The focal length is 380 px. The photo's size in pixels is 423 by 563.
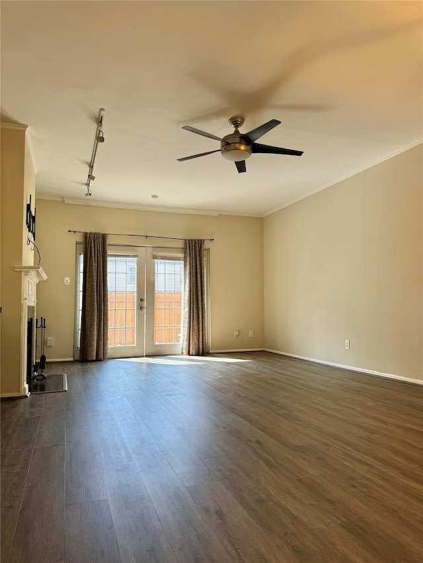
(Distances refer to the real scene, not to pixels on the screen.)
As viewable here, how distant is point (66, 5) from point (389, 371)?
4837 mm

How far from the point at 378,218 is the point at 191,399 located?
10.9ft

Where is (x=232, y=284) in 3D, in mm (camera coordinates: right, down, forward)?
(424, 67, 7719)

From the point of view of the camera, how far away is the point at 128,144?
4.37m

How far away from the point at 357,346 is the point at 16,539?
4.67 m

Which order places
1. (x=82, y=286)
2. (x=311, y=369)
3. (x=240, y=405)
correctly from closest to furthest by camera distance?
1. (x=240, y=405)
2. (x=311, y=369)
3. (x=82, y=286)

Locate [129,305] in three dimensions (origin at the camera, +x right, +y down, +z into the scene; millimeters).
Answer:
(-1506, 439, 7000)

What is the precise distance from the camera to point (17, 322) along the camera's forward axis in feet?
12.6

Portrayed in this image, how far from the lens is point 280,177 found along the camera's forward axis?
221 inches

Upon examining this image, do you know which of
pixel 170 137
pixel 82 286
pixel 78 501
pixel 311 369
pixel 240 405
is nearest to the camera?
pixel 78 501

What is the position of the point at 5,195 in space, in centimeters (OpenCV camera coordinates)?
(-209, -87, 386)

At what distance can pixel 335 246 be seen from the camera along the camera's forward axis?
226 inches

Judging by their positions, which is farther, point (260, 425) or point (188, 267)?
point (188, 267)

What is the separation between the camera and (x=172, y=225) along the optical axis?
24.2 feet

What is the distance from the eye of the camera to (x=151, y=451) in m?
2.42

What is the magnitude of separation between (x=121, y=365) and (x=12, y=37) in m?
4.51

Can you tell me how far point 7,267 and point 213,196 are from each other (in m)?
3.71

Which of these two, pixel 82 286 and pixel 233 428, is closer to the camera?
pixel 233 428

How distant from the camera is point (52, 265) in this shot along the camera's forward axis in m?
6.52

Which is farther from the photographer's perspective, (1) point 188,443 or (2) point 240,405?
(2) point 240,405

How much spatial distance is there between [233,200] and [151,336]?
2950mm

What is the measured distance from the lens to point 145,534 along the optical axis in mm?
1535

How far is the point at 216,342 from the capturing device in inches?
297
